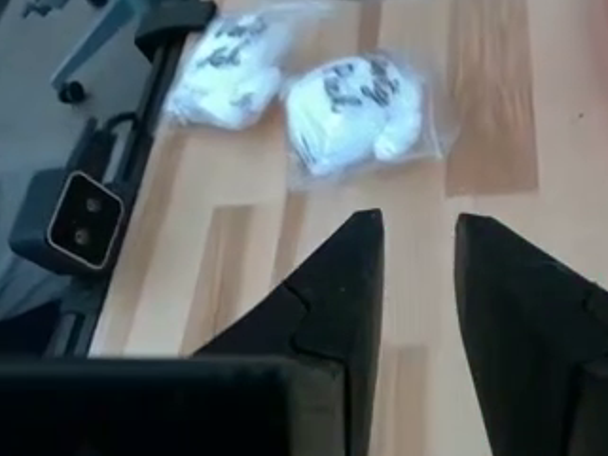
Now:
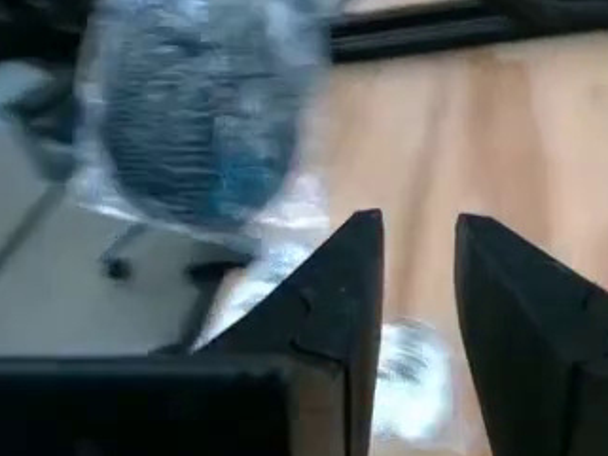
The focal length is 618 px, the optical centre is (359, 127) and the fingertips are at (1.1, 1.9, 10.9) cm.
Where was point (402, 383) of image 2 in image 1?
[372, 104]
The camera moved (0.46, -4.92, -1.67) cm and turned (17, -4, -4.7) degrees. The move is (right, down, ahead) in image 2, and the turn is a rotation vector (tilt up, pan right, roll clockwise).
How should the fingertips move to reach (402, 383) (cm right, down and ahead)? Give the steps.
In image 1: (372, 104)
Lens distortion: small
With the camera's turn undone = (372, 104) rotated by (-17, 4, 4.7) degrees = (411, 294)
Disparity in y = 294 - 383 = -89 px
Pixels from centre = 294 - 127 = 167 px
Depth = (focal length · move down - pixels from centre · move ahead) / disparity = (618 · (-4.92) - 167 · (-1.67)) / (-89) = (-3040.56 - (-278.89)) / (-89) = -2761.67 / (-89) = 31.0 cm
Right of the camera = (x - centre x) · depth / focal length = (402 - 359) · 31.0 / 618 = 2.2 cm
Down from the camera = (y - centre y) · depth / focal length = (383 - 127) · 31.0 / 618 = 12.8 cm
Offset = (right, down, depth) - fingertips = (2.2, 12.8, 31.0) - (1.1, 1.9, 10.9) = (1.1, 10.9, 20.1) cm
Is that point where the fingertips would close? no
